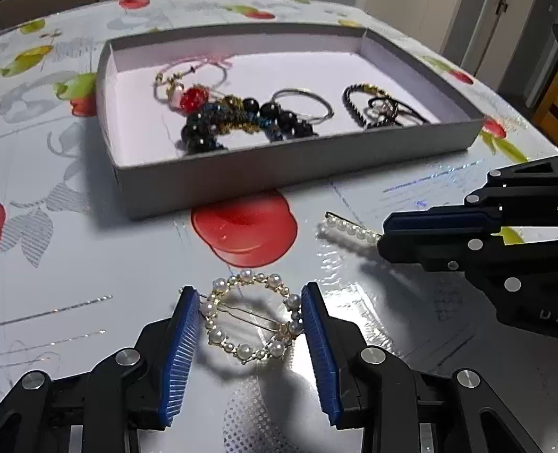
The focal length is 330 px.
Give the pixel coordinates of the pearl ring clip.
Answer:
(252, 316)

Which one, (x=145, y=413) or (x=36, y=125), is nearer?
(x=145, y=413)

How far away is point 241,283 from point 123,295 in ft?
0.177

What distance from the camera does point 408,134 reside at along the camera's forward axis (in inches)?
7.81

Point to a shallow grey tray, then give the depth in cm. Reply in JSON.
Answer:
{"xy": [252, 178], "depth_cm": 16.9}

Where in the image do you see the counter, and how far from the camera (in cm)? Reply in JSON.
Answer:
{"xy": [2, 162], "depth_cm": 16.6}

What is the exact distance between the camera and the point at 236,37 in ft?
0.920

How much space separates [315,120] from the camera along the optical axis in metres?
0.240

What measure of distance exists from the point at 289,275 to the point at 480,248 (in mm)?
88

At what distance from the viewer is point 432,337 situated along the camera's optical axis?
0.144 metres

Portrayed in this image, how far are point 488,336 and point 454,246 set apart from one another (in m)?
0.066

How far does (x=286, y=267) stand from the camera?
0.157 metres

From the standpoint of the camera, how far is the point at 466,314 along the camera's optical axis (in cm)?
15.4

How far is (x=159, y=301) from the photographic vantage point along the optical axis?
0.134 m

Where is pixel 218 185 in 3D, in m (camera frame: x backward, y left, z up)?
(-0.162, 0.031, 0.021)

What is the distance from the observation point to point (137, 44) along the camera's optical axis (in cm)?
24.2

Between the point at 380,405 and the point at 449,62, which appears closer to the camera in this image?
the point at 380,405

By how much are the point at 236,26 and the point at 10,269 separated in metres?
0.280

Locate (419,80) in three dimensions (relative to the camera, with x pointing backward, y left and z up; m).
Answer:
(-0.294, -0.148, 0.149)
